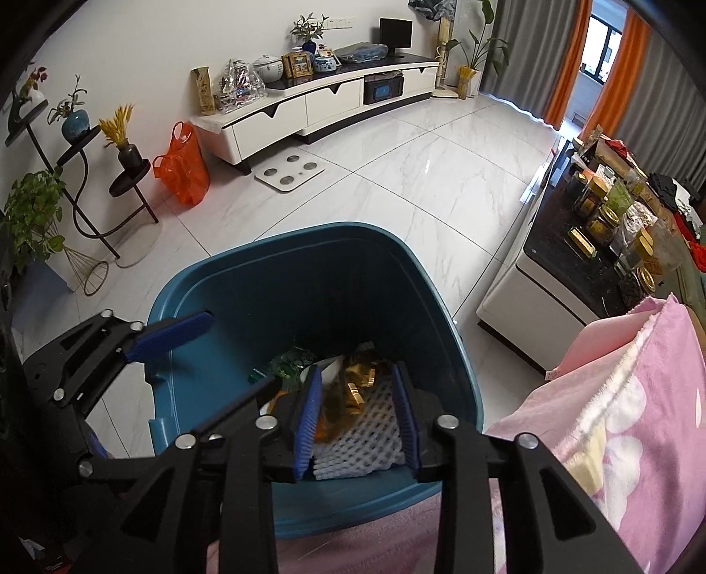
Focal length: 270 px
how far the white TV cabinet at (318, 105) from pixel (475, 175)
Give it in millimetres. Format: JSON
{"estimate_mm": 1009}
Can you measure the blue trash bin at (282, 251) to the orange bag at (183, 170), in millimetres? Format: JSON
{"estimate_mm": 1251}
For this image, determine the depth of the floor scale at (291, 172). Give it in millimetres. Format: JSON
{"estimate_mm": 1269}
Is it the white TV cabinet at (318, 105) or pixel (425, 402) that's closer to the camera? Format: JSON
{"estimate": "pixel (425, 402)"}
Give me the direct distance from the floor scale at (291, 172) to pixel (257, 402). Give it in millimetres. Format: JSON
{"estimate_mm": 1416}
